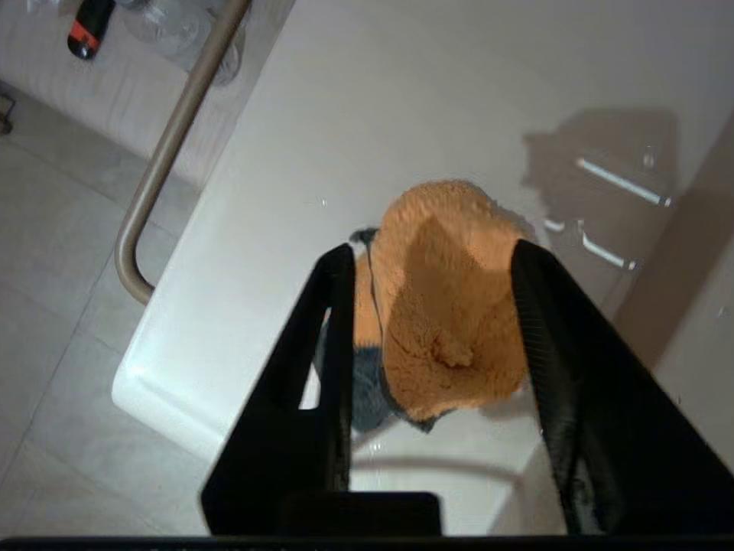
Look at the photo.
I want to know how far the surface at x=497, y=289 is from the camera. Tell me briefly. Roughly 19.4 cm from the viewpoint.
Determine the distance from the surface at x=497, y=289 to the surface at x=533, y=220. Tell me briefly. That's roughly 7.0 cm.
Which is farther out, the surface at x=400, y=241 or the surface at x=271, y=196? Tell me briefly. I'd go with the surface at x=271, y=196.
How much distance separates the camera from the surface at x=395, y=232? Tell me briefly. 18.1 cm.
Is the surface at x=77, y=518 nearer to the camera than the surface at x=533, y=220, or the other way round? Tell me briefly. I'd say the surface at x=533, y=220.
